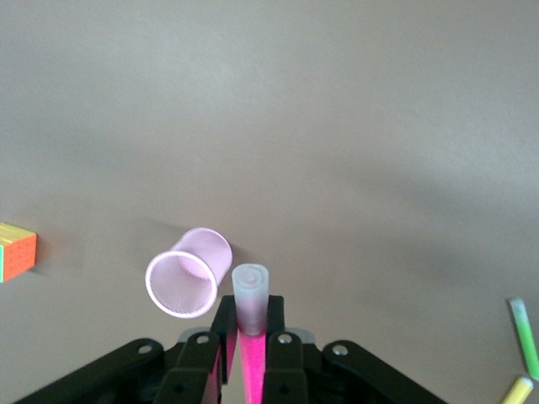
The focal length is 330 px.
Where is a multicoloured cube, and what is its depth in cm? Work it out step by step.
Location: (16, 251)
Edges: (18, 227), (18, 274)
Apparent size = 274 − 227 = 47 px
Real size ≈ 7.3 cm
Distance = focal length × real size ÷ apparent size = 330 × 7.3 ÷ 47 = 51.3 cm
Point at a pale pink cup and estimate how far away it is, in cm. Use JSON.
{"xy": [188, 272], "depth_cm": 49.8}
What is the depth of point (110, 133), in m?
0.464
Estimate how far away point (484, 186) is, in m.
0.424
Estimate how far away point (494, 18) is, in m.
0.375
